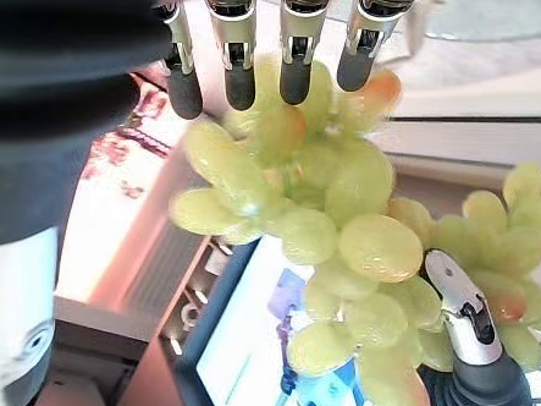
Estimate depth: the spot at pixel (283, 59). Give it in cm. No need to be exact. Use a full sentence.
Relative to the camera, the spot at pixel (283, 59) sits at a depth of 15 centimeters.
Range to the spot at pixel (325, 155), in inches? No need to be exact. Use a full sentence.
The camera is separated from the spot at pixel (325, 155) by 8 inches.
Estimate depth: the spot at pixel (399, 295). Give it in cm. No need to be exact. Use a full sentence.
The estimated depth of the spot at pixel (399, 295) from the camera is 20 centimeters.
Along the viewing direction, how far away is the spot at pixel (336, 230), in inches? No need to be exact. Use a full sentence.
The spot at pixel (336, 230) has a depth from the camera of 7 inches.
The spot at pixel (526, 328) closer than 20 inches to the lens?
Yes.
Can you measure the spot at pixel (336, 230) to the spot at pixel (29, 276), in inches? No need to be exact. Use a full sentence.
The actual distance between the spot at pixel (336, 230) and the spot at pixel (29, 276) is close to 5 inches.
